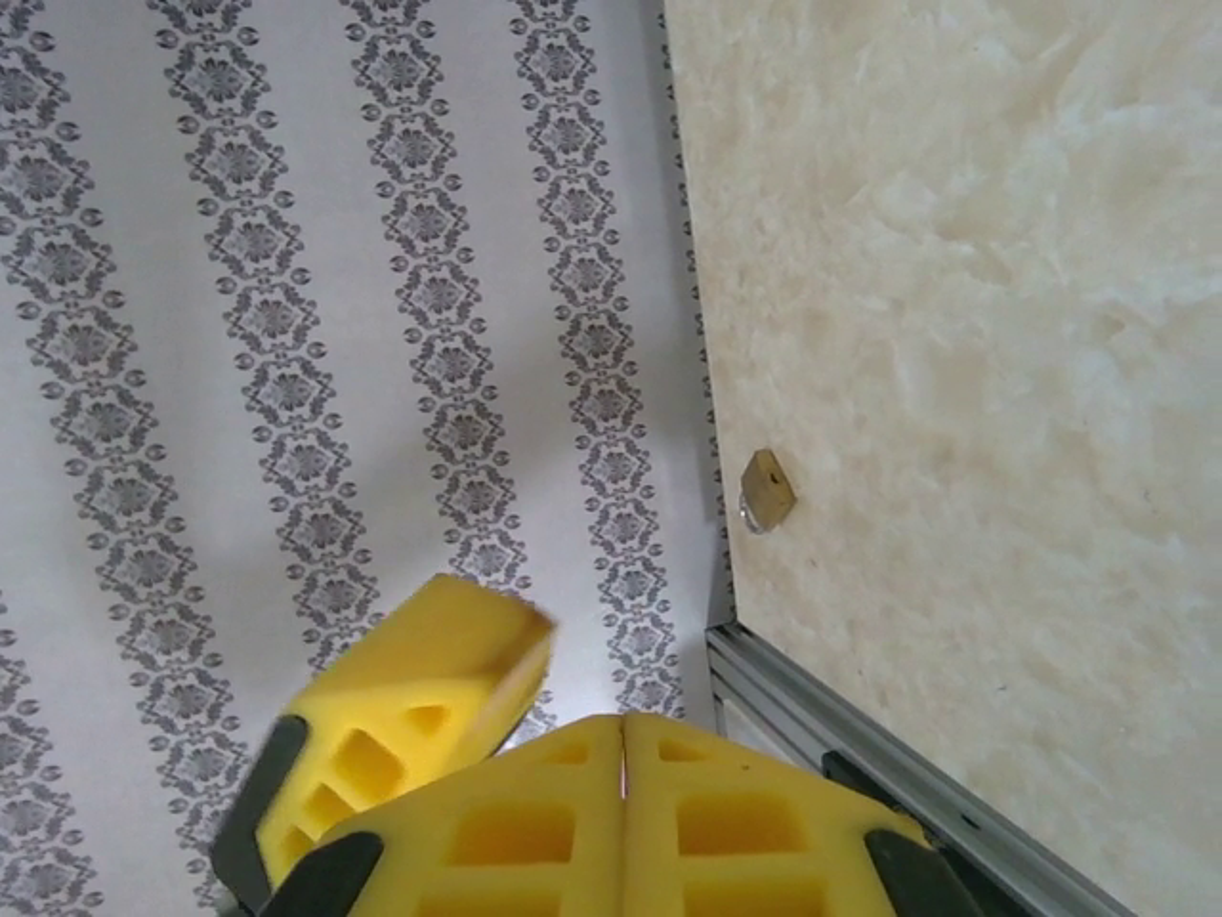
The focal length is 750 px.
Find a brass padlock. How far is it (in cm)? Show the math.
Pixel: (766, 497)
Opposite edges: (748, 464), (778, 524)
Size in pixels = √((778 - 748)² + (524 - 464)²) = 67 px
Real size ≈ 5.0 cm
Depth = focal length × real size / size in pixels = 750 × 5.0 / 67 = 56.0 cm
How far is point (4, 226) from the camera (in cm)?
53.5
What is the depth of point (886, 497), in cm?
44.0
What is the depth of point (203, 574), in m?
0.614
